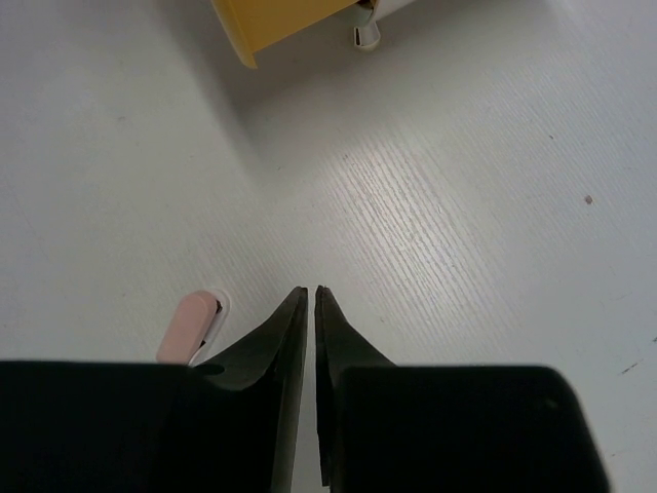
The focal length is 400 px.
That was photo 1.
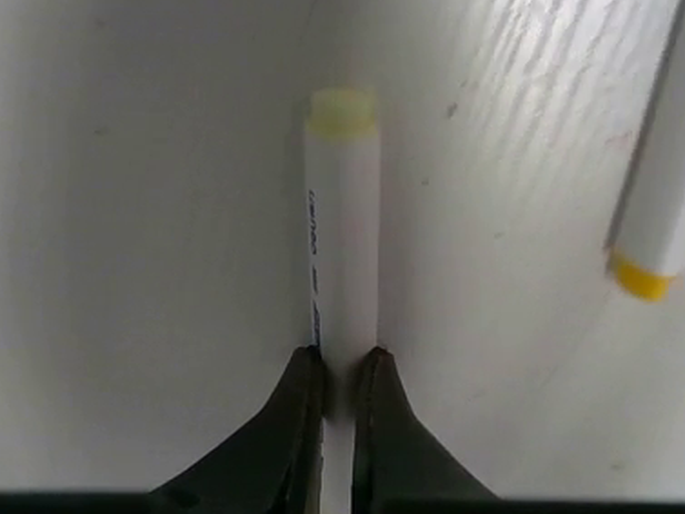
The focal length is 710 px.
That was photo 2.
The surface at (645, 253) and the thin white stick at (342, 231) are six centimetres apart.
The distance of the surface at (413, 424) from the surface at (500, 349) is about five centimetres.
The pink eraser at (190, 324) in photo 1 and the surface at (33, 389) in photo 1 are twenty-five centimetres apart.
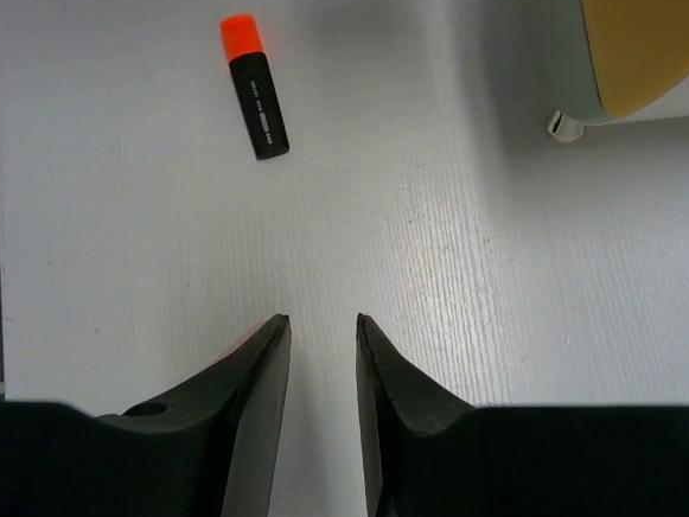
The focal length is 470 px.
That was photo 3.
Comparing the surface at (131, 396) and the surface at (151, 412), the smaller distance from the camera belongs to the surface at (151, 412).
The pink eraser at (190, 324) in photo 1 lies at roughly twenty-eight centimetres from the camera.
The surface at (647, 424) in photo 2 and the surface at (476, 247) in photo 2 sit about six centimetres from each other.
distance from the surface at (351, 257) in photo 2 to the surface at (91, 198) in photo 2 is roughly five centimetres
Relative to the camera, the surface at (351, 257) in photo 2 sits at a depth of thirteen centimetres.
